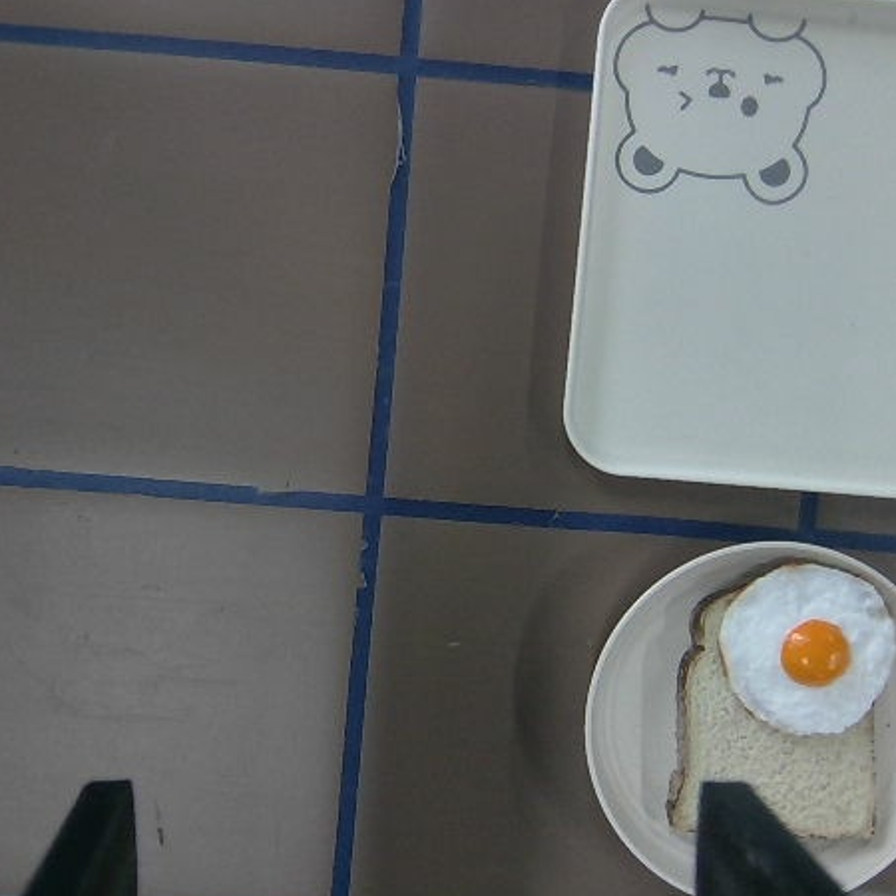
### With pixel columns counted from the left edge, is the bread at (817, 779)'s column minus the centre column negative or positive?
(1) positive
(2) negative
(1)

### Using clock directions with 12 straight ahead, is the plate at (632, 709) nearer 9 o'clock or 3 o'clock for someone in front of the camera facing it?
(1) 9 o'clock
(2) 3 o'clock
(1)

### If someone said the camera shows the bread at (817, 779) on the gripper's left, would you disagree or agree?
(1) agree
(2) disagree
(2)

